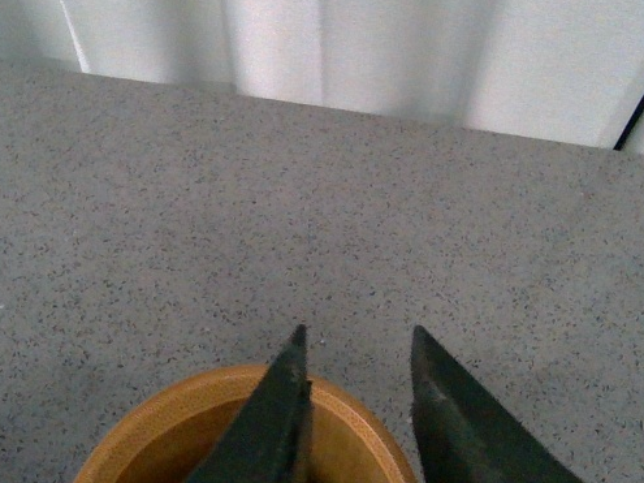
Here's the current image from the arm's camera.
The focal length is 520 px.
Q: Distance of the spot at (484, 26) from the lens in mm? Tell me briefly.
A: 369 mm.
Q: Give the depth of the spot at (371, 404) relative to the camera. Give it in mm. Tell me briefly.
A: Its depth is about 266 mm.
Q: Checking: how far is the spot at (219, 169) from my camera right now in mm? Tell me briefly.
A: It's roughly 373 mm from the lens.
